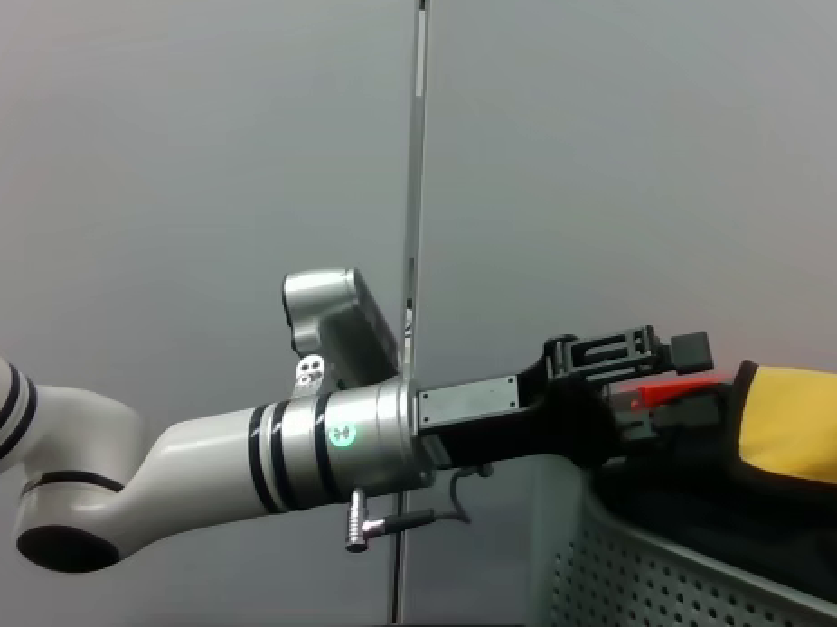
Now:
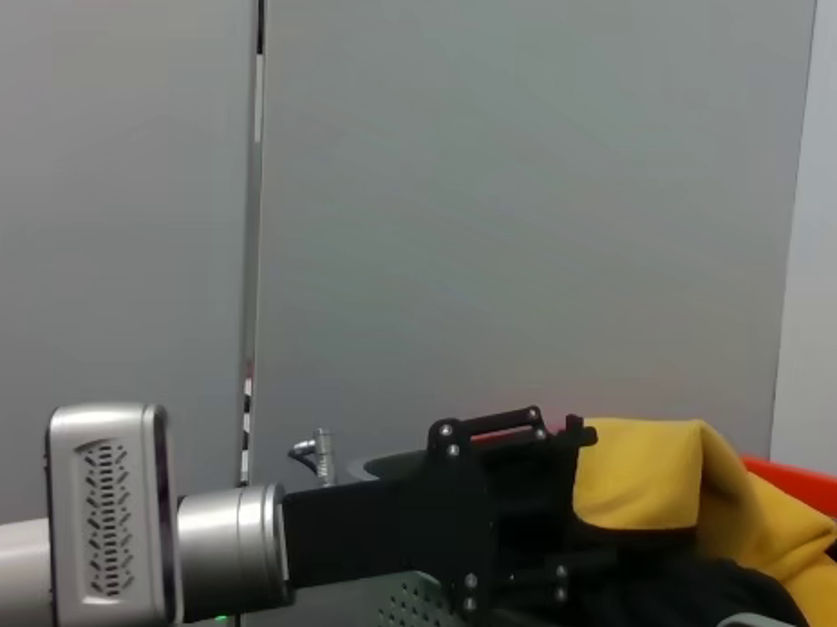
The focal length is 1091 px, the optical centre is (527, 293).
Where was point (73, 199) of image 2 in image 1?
[247, 145]
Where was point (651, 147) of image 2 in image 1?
[813, 86]
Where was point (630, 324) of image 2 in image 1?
[785, 269]
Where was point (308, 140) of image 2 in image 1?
[470, 83]
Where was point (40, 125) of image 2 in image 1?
[216, 72]
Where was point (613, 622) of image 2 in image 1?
[814, 573]
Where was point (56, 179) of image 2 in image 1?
[232, 125]
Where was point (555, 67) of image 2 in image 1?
[717, 5]
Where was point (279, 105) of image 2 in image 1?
[443, 49]
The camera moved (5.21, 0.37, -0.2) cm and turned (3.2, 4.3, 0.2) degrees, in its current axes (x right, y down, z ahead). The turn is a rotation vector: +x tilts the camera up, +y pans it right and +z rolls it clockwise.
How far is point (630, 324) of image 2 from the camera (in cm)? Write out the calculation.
Match in image 1: (785, 269)
Lens distortion: small
Without the rotation = (785, 269) rotated by (-3.2, -4.3, -0.2) degrees = (700, 329)
Shift in x = 700 - 630 = 70 px
Pixels from centre = 700 - 527 = 173 px
Depth = (focal length * move right - pixels from centre * move ahead) / shift = (1091 * 5.21 - 173 * (-0.2)) / 70 = (5684.11 - (-34.6)) / 70 = 5718.71 / 70 = 81.7 cm
